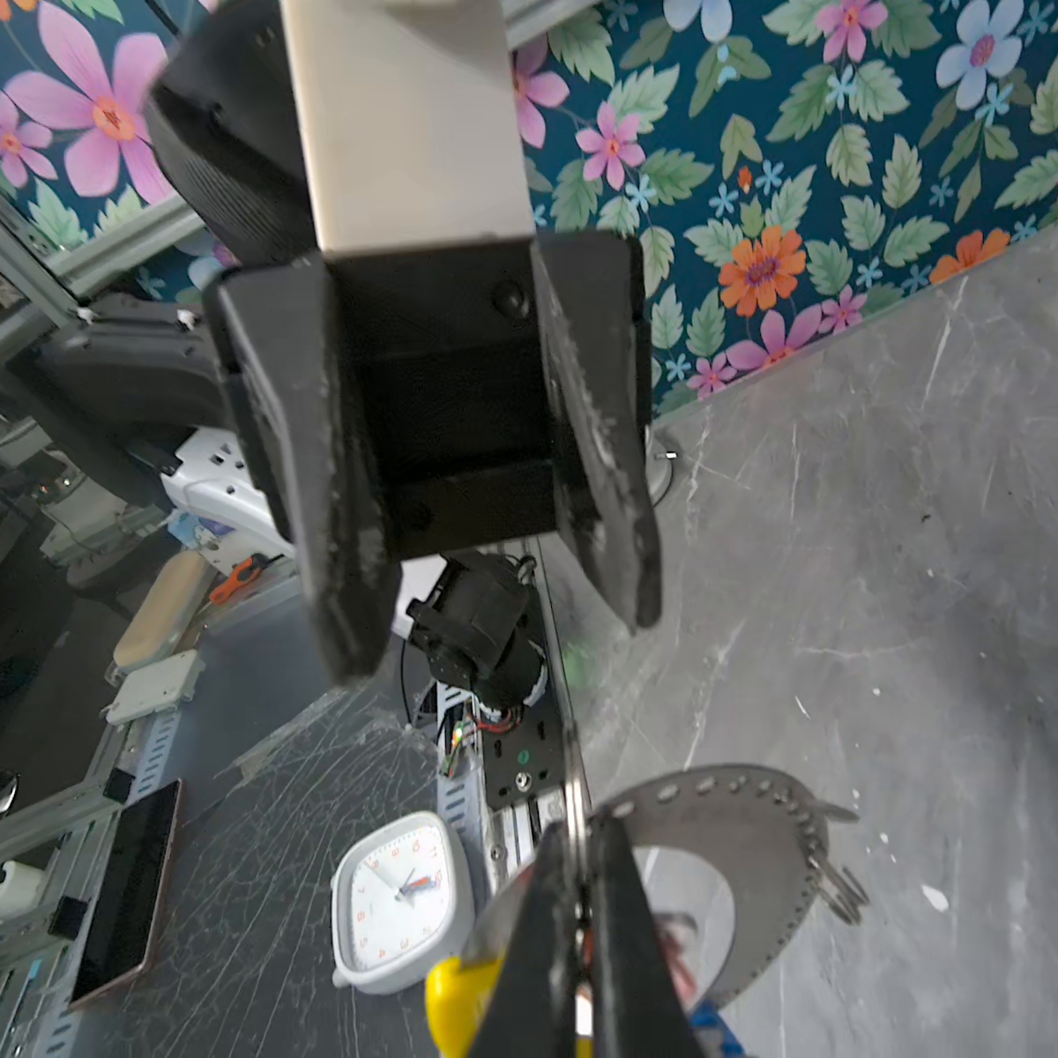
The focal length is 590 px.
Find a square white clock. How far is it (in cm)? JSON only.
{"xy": [399, 902], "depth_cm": 41.2}
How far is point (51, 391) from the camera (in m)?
0.335
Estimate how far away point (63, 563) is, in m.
1.114
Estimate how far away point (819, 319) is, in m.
0.745
